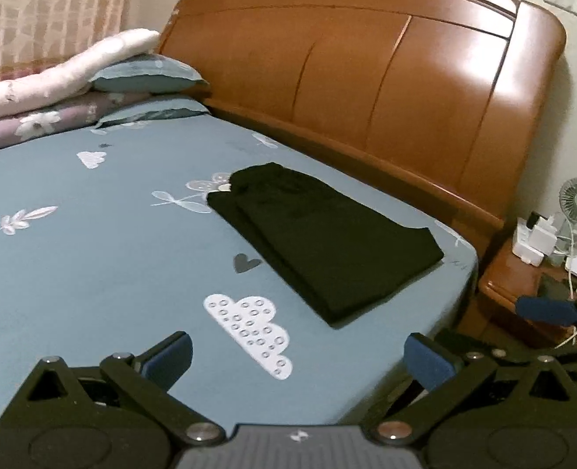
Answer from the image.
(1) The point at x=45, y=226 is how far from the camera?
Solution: Roughly 41.5 cm from the viewpoint.
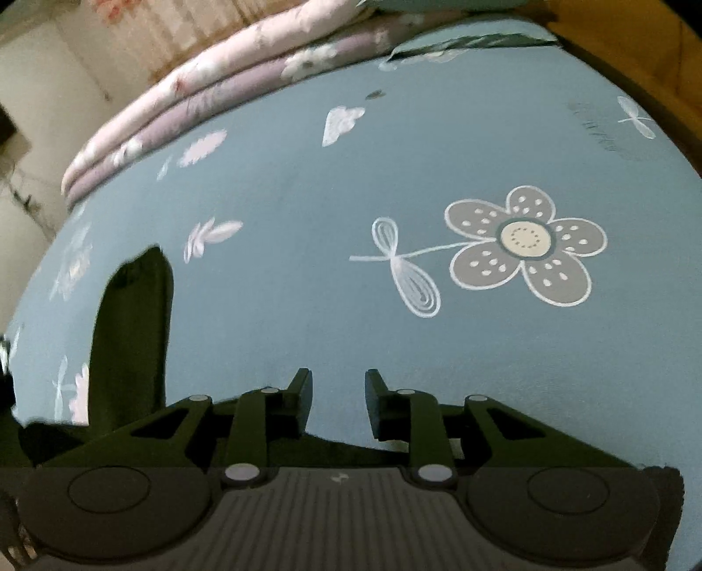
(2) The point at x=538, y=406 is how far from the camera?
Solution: Roughly 19.2 cm from the viewpoint.
